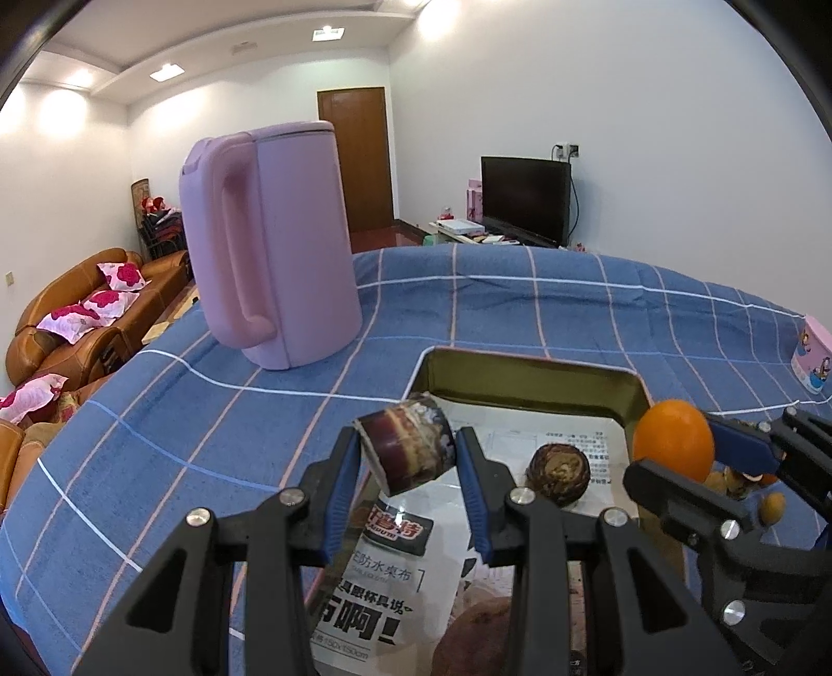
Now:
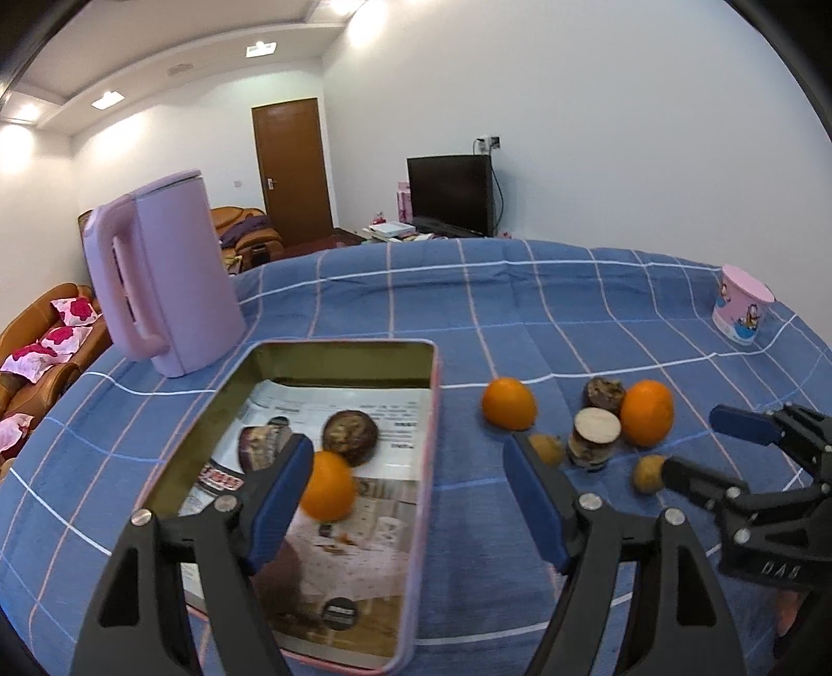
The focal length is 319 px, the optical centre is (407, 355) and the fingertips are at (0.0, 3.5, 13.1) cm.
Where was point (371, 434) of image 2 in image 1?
[587, 472]
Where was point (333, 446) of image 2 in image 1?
[554, 487]
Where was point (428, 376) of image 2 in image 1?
[620, 406]
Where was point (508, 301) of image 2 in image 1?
[645, 328]
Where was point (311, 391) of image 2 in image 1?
[483, 410]
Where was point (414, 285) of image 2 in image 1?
[558, 298]
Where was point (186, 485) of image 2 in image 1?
[352, 536]
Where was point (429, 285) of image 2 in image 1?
[573, 300]
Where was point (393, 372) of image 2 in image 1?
[582, 398]
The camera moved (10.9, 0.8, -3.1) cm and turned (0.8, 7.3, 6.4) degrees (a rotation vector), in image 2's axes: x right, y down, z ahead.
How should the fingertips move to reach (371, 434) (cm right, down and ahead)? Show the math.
Match in image 1: (587, 472)
Lens distortion: too large to triangulate
Depth ≈ 19.0 cm
Right of the camera = (x − centre x) × depth / focal length = (371 − 407) × 19.0 / 319 = -2.1 cm
Down from the camera = (y − centre y) × depth / focal length = (434 − 355) × 19.0 / 319 = 4.7 cm
Offset = (right, down, depth) − fingertips = (-2.1, 4.7, 19.0) − (0.0, 3.5, 13.1) = (-2.1, 1.2, 5.9) cm
Would closing now pinch that exact spot? no
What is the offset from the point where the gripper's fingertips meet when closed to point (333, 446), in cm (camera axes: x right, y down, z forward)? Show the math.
Match in image 1: (554, 487)
Lens distortion: too large to triangulate
Depth ≈ 18.2 cm
Right of the camera ≈ -4.4 cm
Down from the camera ≈ 5.5 cm
Offset = (right, down, depth) − fingertips = (-4.4, 5.5, 18.2) − (0.0, 3.5, 13.1) = (-4.4, 2.0, 5.1) cm
Would closing now pinch that exact spot? no
